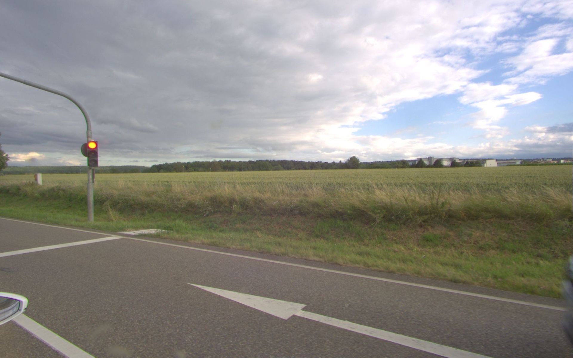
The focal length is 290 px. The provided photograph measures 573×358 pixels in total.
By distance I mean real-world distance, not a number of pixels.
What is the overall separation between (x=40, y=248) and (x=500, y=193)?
52.0 feet

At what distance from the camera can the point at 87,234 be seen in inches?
365

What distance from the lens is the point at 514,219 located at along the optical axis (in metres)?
7.97

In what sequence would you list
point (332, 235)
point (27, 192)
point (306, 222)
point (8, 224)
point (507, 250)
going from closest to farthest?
point (507, 250) → point (332, 235) → point (306, 222) → point (8, 224) → point (27, 192)

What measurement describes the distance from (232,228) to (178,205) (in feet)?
14.9

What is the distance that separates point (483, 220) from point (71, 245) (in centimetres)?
1104

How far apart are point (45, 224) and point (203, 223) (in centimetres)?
605

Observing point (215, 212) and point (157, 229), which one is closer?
point (157, 229)

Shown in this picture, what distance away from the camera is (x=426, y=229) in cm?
861

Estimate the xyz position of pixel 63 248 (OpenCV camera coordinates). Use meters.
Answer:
(-5.44, 1.49, 7.13)

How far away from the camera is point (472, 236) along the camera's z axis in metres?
7.82

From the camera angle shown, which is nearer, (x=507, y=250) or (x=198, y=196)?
(x=507, y=250)

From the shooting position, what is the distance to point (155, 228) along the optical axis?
36.2 feet

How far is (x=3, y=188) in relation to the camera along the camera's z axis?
3001cm

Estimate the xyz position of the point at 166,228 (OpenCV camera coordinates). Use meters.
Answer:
(-4.48, 1.57, 10.88)

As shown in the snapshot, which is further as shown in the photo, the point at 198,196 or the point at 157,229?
the point at 198,196

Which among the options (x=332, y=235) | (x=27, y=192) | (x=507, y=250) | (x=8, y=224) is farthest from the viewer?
(x=27, y=192)

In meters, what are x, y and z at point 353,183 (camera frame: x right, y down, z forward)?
(3.84, -0.03, 16.77)

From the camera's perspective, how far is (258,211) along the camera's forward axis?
39.3ft

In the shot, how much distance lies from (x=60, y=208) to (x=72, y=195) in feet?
5.86

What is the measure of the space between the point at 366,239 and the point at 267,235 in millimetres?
3338

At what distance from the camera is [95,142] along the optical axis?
12.8 m

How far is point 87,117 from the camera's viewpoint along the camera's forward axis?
42.1 feet
